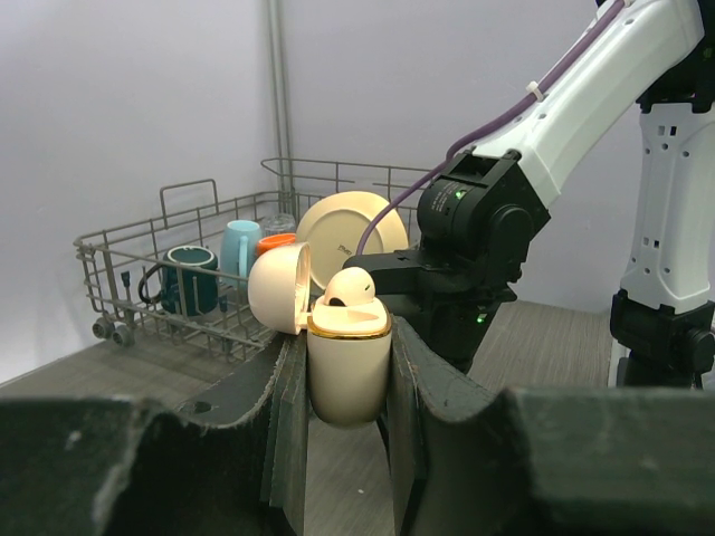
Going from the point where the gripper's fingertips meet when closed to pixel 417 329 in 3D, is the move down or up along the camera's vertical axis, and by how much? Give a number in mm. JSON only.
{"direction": "down", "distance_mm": 23}

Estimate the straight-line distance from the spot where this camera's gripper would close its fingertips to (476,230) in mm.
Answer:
165

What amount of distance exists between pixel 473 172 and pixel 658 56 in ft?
0.524

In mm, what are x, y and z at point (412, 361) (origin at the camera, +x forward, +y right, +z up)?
(99, 12, -21)

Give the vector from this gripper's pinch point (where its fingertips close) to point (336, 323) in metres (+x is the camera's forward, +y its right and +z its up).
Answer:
(-0.028, -0.003, 0.004)

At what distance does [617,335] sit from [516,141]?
0.295 meters

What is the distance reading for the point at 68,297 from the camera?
668 millimetres

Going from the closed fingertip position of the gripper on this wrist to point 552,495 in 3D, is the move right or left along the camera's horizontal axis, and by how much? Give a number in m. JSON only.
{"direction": "right", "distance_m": 0.017}

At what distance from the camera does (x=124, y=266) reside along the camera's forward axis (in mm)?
721

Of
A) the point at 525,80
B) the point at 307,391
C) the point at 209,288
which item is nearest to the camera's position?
the point at 307,391

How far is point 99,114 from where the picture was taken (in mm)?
656

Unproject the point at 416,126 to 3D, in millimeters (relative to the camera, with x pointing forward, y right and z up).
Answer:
(844, 111, 277)

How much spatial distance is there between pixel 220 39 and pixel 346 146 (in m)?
0.313

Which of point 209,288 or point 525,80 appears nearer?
point 209,288

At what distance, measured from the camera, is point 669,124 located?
374 mm

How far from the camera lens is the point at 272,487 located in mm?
70

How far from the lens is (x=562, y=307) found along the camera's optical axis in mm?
759

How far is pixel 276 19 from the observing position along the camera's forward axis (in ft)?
2.992

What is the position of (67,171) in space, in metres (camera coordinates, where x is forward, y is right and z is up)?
(0.632, -0.424, 0.144)

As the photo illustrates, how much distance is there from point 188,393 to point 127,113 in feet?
1.501

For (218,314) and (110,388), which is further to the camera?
(218,314)

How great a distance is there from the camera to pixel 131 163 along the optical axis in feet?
2.340

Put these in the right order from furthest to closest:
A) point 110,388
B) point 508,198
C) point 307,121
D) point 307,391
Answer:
point 307,121
point 110,388
point 508,198
point 307,391

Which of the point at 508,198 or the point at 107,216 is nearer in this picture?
the point at 508,198

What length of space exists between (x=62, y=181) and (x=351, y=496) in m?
0.587

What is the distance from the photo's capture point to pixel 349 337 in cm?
11.6

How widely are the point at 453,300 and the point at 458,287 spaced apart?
0.050 feet
